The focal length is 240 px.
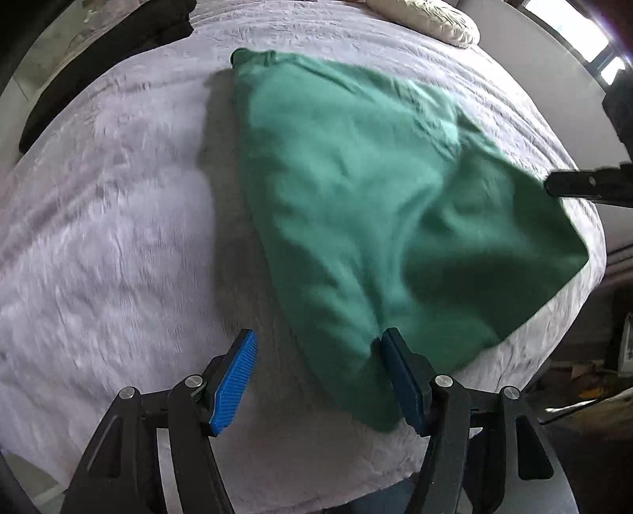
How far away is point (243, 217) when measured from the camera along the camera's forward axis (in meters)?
0.160

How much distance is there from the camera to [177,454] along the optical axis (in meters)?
0.039

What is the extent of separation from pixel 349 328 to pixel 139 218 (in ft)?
0.560

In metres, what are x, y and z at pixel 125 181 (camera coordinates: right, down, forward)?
(-0.171, -0.078, 0.155)

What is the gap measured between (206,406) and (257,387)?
2.96 inches

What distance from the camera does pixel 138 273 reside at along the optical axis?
0.451ft

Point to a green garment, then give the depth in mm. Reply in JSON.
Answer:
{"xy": [356, 206], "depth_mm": 130}

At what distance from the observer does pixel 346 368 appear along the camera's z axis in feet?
0.338

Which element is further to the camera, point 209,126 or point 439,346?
point 209,126

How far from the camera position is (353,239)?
12.3cm

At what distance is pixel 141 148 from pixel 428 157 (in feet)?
0.848

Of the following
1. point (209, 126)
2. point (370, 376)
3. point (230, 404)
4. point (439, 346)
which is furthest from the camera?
point (209, 126)

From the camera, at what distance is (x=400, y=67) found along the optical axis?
25.9cm

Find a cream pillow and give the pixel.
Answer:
[431, 19]

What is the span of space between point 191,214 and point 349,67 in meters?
0.206

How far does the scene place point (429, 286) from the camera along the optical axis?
5.61 inches

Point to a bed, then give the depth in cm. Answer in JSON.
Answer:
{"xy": [118, 221], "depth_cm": 14.5}

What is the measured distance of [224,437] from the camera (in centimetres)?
12.1

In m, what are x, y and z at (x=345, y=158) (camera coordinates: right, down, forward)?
(0.017, -0.070, 0.142)

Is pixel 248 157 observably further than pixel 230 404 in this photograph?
Yes
